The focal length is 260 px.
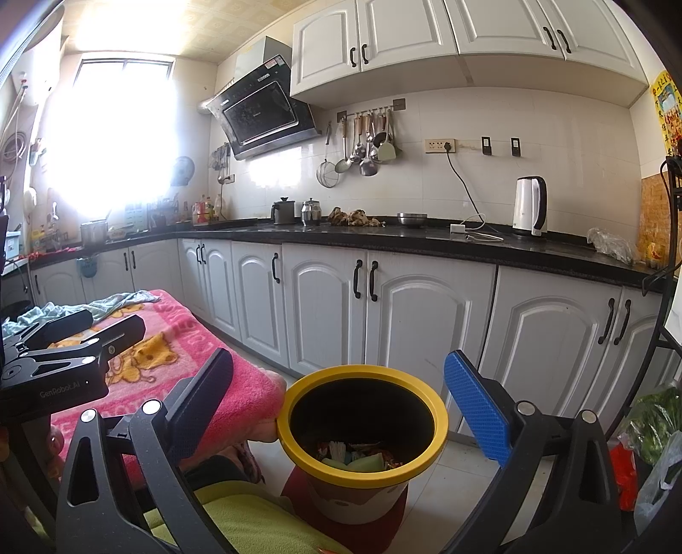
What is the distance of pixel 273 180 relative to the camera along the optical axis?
1.771 metres

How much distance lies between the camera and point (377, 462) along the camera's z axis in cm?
40.8

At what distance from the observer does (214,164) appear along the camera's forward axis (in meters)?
2.196

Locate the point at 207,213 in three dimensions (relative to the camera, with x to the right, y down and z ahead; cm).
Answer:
(-115.2, -58.1, 203.6)

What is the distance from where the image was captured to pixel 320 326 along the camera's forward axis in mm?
993

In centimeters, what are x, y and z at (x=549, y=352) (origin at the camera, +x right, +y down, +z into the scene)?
(57.2, 19.6, 51.7)

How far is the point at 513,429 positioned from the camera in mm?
66

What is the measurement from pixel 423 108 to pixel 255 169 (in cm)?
134.6

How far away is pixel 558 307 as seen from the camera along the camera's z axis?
19.31 inches

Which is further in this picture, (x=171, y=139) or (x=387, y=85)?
(x=171, y=139)

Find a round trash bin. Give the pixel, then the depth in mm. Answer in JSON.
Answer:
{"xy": [362, 431], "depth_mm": 504}

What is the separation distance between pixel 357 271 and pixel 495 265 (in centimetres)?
42.3

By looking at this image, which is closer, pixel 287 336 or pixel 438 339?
pixel 438 339

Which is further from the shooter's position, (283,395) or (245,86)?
(245,86)

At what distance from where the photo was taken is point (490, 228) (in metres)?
0.962

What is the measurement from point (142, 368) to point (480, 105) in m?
1.521

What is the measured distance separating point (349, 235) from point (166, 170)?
2.209 metres

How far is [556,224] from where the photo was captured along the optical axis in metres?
0.823
